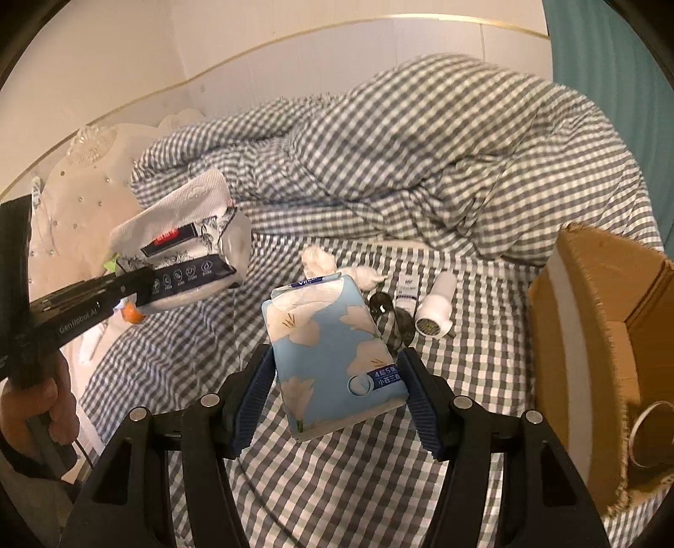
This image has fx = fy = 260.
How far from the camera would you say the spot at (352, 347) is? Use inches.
4.3
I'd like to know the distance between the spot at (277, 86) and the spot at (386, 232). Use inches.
46.5
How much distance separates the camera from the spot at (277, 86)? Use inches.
41.6
